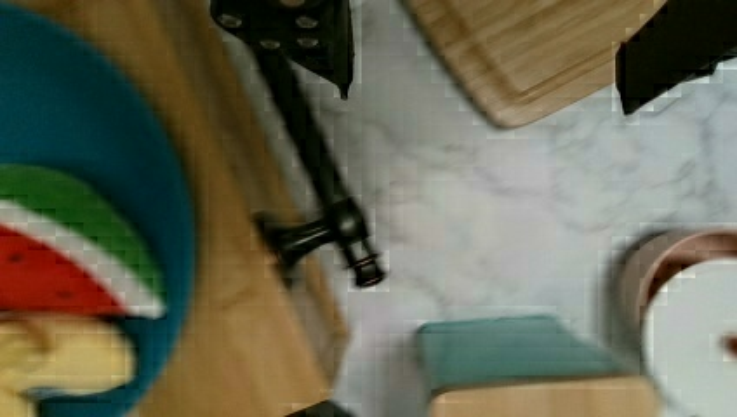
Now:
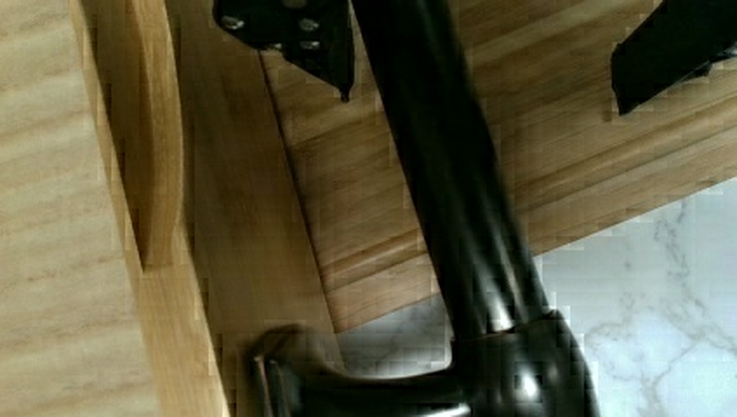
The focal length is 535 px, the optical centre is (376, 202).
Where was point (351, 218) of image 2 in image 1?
[564, 49]
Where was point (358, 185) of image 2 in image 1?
[566, 32]
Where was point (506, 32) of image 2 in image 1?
out of view
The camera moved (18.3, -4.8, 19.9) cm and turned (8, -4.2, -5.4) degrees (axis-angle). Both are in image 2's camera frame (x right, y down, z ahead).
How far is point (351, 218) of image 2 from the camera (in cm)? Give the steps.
In image 1: (564, 49)
Lens distortion: small
Corrected for the turn = (564, 49) rotated by (-8, 4.2, 5.4) degrees = (614, 144)
Disparity in x = 614 - 351 = 263 px
Pixels from centre = 614 - 376 = 238 px
Depth = (focal length × move right - pixels from centre × move ahead) / disparity = (535 × 18.3 - 238 × 19.9) / 263 = (9790.5 - 4736.2) / 263 = 5054.3 / 263 = 19.2 cm
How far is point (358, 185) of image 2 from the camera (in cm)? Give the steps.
In image 1: (566, 32)
Lens distortion: small
Corrected for the turn = (566, 32) rotated by (-8, 4.2, 5.4) degrees = (616, 128)
Disparity in x = 616 - 358 = 258 px
Pixels from centre = 616 - 376 = 240 px
Depth = (focal length × move right - pixels from centre × move ahead) / disparity = (535 × 18.3 - 240 × 19.9) / 258 = (9790.5 - 4776) / 258 = 5014.5 / 258 = 19.4 cm
